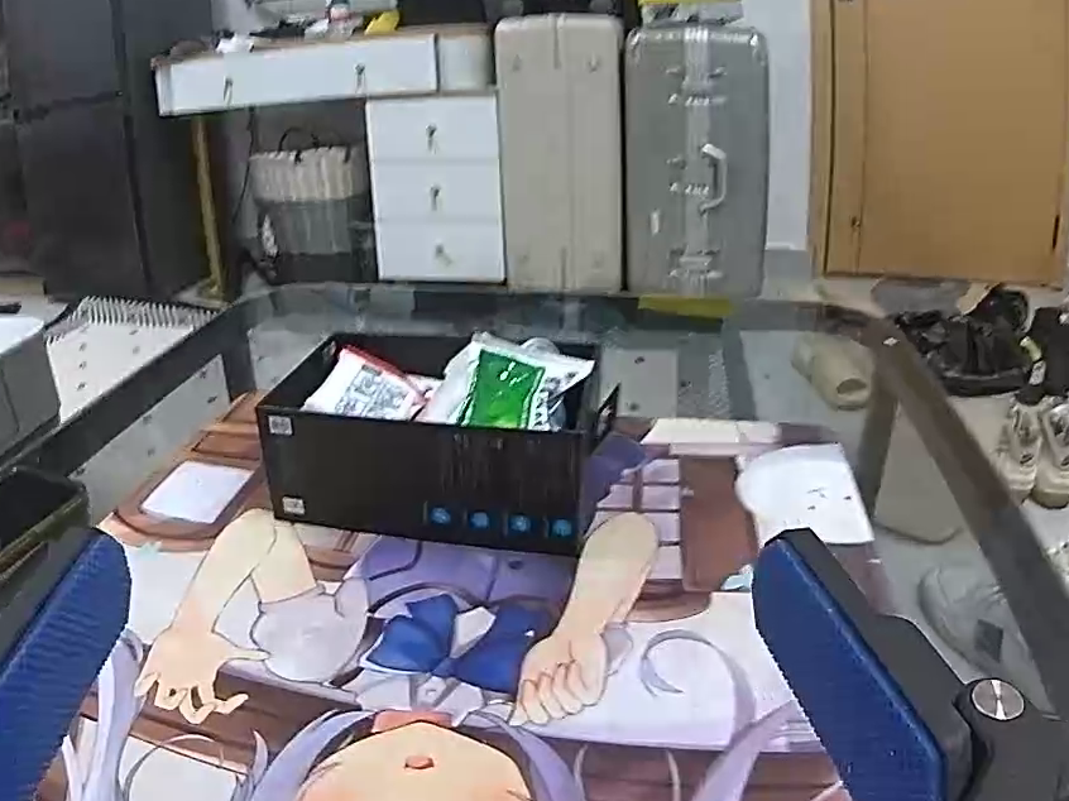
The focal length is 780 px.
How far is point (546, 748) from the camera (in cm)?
27.0
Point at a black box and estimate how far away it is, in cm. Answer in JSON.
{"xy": [430, 481], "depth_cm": 39.7}
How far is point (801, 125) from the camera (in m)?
2.081
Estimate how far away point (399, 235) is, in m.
2.048
